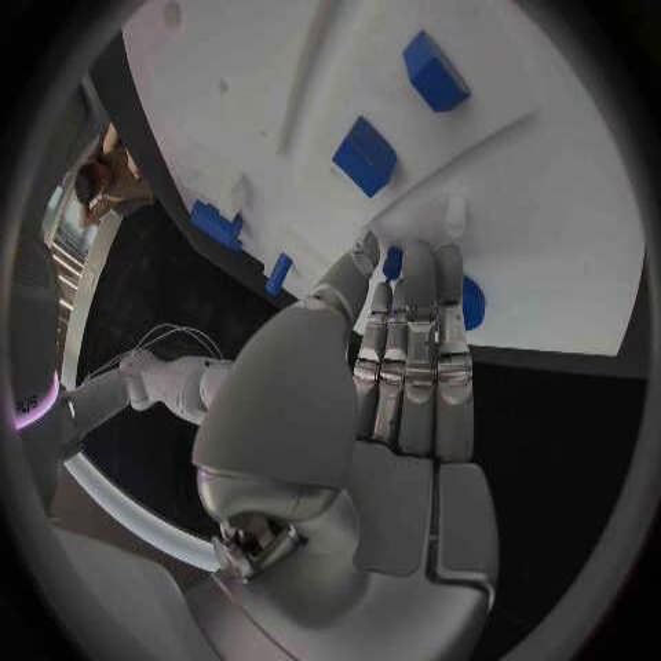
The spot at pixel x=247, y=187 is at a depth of 13.6 cm.
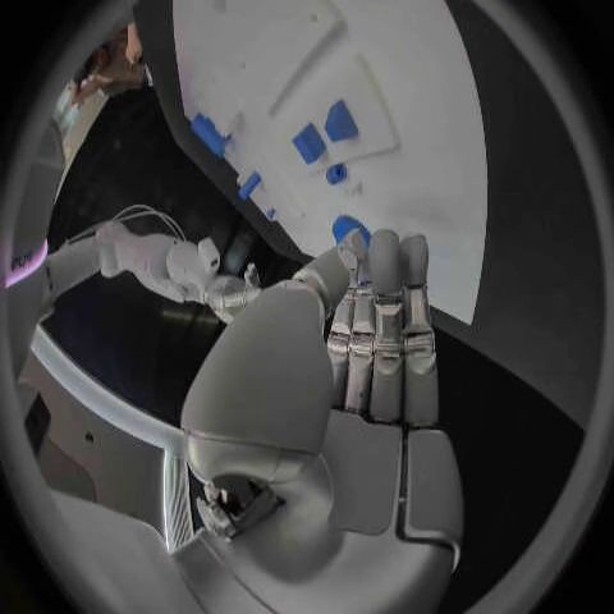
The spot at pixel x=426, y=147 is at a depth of 7.2 cm.
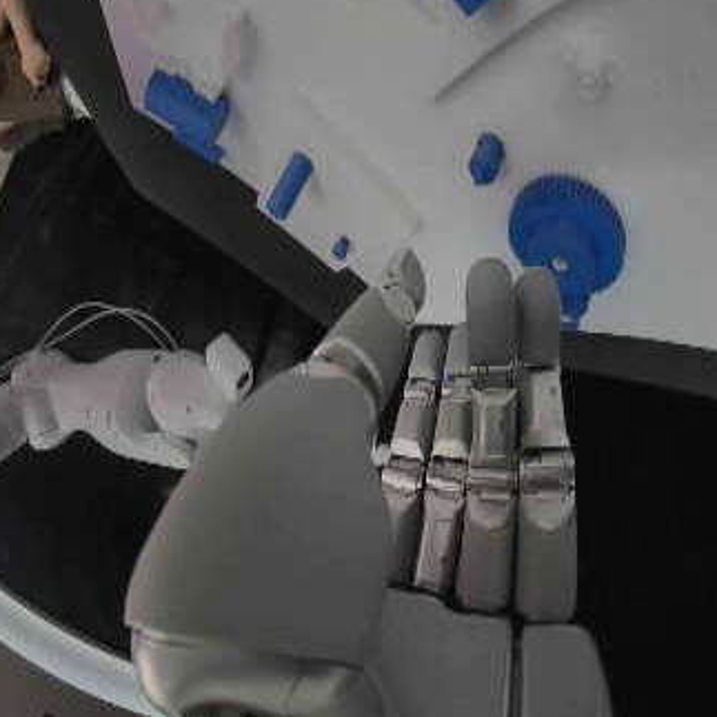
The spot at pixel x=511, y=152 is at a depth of 12.0 cm.
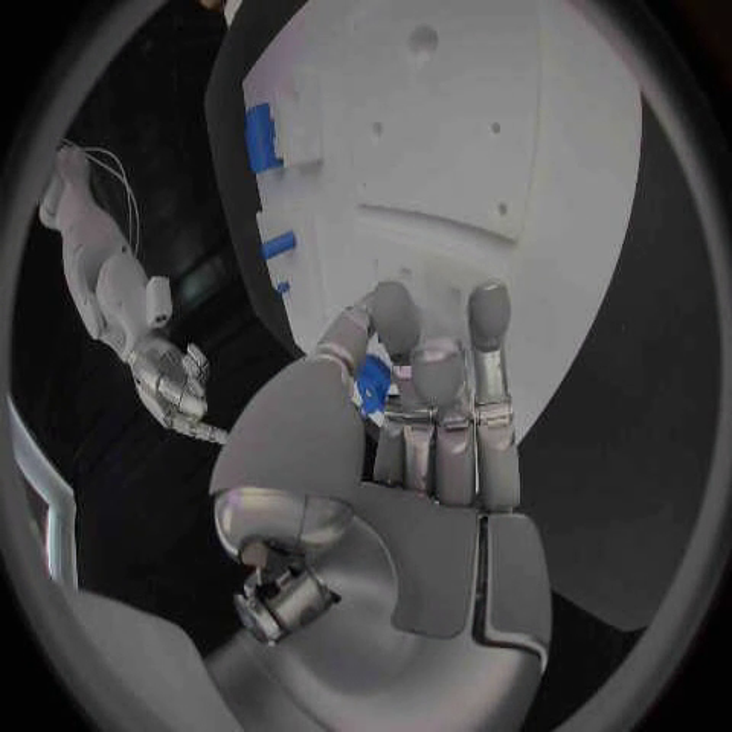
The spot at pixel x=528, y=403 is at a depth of 11.2 cm.
